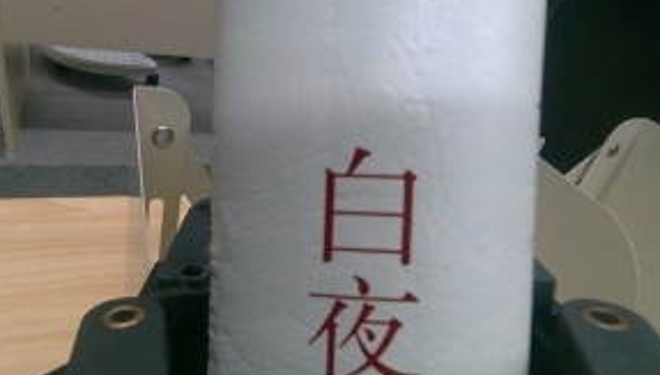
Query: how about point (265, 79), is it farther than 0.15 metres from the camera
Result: No
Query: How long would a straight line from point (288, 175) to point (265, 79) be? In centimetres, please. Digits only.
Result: 1.3
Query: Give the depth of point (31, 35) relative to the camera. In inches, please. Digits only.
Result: 49.0
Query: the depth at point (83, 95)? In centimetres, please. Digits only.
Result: 169.7
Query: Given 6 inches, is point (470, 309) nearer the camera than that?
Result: Yes
